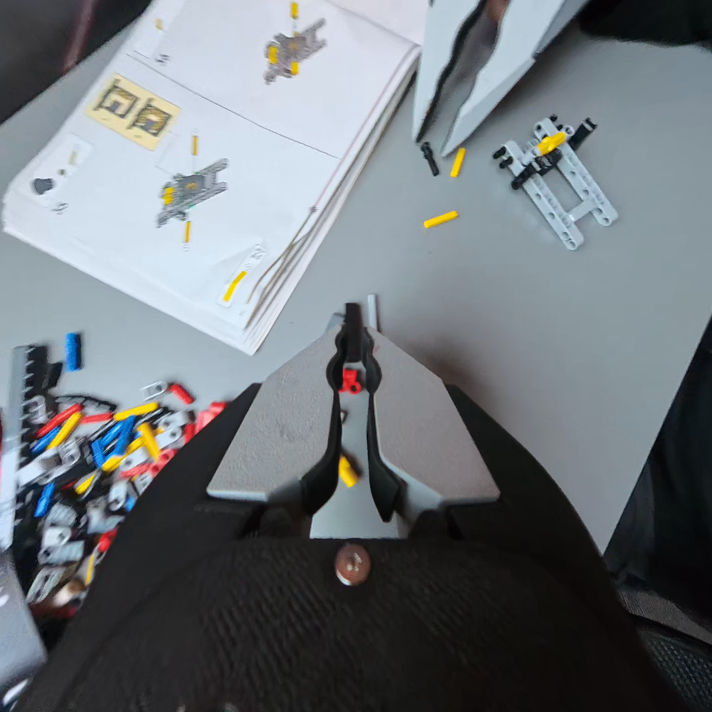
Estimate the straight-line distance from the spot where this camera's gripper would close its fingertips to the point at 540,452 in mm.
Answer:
140

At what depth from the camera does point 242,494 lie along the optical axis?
0.211 ft

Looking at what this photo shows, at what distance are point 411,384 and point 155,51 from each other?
0.31m

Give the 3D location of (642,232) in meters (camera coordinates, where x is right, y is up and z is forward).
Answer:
(0.204, 0.088, 0.213)

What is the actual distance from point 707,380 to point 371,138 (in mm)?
332

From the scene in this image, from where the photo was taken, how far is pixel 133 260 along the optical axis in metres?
0.20

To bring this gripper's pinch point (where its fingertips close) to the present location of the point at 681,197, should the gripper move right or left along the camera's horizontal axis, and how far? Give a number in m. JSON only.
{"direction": "right", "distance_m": 0.239}

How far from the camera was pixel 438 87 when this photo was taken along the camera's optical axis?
7.70 inches

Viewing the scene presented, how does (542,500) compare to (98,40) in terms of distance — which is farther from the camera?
(98,40)

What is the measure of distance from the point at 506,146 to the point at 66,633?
28.6 cm

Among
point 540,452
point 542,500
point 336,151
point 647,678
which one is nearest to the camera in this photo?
point 647,678

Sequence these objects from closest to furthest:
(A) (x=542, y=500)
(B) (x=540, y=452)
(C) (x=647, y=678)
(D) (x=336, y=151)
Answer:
(C) (x=647, y=678), (A) (x=542, y=500), (B) (x=540, y=452), (D) (x=336, y=151)

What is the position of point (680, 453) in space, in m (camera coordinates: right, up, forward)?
(0.283, -0.085, 0.260)

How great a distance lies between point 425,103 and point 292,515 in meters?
0.25

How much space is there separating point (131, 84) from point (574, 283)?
0.35m

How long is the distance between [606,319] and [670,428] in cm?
16.0

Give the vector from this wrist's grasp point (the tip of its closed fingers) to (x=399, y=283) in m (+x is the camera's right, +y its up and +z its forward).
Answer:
(0.030, 0.034, 0.050)

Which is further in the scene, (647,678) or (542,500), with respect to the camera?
(542,500)

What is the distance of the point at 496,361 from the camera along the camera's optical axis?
0.19 meters

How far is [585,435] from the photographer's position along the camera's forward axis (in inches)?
7.36

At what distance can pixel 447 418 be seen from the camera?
0.272 feet

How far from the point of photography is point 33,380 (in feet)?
0.58

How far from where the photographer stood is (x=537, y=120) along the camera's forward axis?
22.8 centimetres

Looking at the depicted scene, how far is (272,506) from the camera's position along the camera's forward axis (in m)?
0.06

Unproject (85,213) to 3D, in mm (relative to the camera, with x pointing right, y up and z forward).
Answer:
(-183, 97, 202)

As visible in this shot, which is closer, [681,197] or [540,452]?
[540,452]

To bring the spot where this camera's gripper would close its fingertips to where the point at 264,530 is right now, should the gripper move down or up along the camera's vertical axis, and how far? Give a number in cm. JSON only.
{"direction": "down", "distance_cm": 4.9}
